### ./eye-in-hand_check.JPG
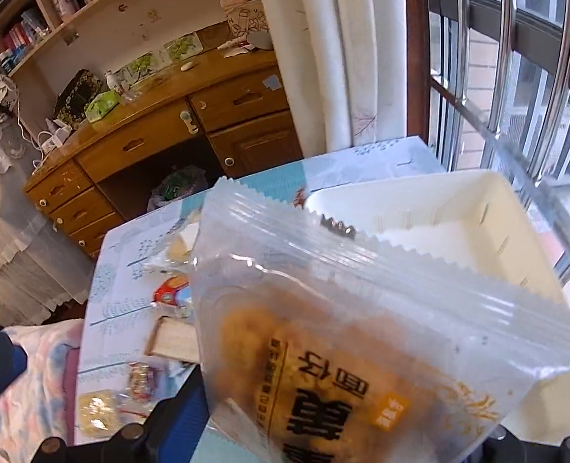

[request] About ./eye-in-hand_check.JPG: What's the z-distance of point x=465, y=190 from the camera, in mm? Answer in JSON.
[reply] {"answer_mm": 331}
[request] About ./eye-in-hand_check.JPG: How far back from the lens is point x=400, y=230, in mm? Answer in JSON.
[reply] {"answer_mm": 384}
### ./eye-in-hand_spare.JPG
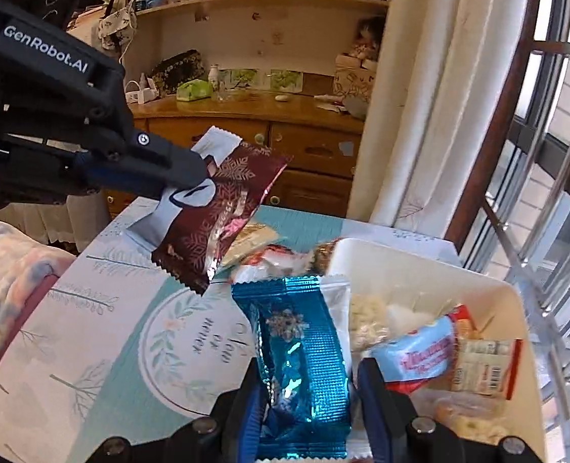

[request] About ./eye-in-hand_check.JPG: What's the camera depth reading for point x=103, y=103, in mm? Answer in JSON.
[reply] {"answer_mm": 975}
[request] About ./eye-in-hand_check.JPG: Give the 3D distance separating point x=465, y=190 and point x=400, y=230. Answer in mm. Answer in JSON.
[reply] {"answer_mm": 101}
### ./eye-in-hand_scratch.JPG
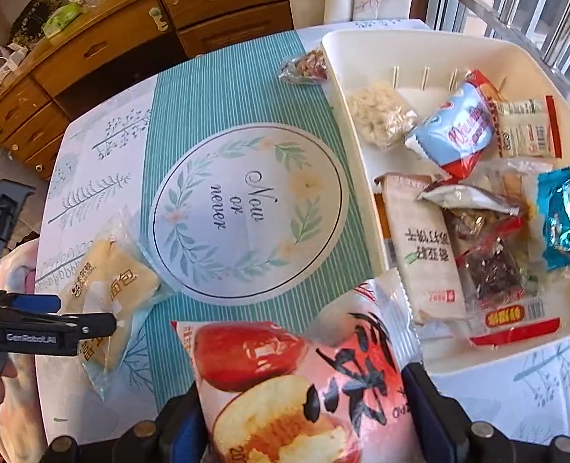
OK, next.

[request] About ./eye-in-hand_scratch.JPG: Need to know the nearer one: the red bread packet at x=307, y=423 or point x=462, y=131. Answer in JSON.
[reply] {"answer": "red bread packet at x=307, y=423"}
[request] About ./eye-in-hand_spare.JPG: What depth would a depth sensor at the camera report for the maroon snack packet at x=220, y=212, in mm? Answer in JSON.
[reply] {"answer_mm": 142}
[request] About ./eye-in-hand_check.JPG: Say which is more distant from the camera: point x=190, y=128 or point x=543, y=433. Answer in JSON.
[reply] {"answer": "point x=190, y=128"}
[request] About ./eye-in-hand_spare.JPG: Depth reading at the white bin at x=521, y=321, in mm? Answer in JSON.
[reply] {"answer_mm": 265}
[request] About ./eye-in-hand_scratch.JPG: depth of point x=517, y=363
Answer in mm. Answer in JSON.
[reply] {"answer_mm": 190}
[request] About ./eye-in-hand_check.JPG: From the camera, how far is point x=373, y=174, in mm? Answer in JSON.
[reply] {"answer_mm": 470}
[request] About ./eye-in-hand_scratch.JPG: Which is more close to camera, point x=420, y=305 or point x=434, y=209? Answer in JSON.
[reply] {"answer": "point x=420, y=305"}
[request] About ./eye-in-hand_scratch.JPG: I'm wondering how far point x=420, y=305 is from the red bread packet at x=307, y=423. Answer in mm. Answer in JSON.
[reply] {"answer_mm": 145}
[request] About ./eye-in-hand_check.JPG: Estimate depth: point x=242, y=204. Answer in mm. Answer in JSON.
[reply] {"answer_mm": 82}
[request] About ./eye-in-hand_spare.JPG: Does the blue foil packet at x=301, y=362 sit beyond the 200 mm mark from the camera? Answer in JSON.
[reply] {"answer": false}
